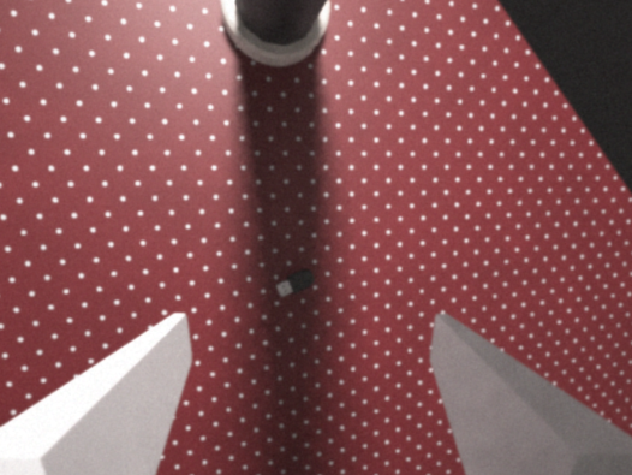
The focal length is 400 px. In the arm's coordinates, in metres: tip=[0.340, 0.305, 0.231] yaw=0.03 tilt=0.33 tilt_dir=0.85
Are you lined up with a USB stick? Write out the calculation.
USB stick: pixel (296, 283)
Where the gripper would land: (250, 246)
Gap right in the picture ≈ 0.041 m
Gap up in the picture ≈ -0.035 m
Picture right, in the arm's axes = (cos(yaw), sin(yaw)) = (cos(0.03), sin(0.03)) = (1.000, 0.030)
Picture up, in the arm's axes = (-sin(yaw), cos(yaw)) = (-0.030, 1.000)
Move = gap right · picture right + gap up · picture up = 0.041 · (1.000, 0.030) + (-0.035) · (-0.030, 1.000) = (0.042, -0.034) m
Target = tip + move = (0.340, 0.305) + (0.042, -0.034) = (0.382, 0.271) m
Distance to move = √(0.042² + (-0.034)²) = 0.054 m
Lined up (within 0.02 m)? 0.054 ≥ 0.02, so no
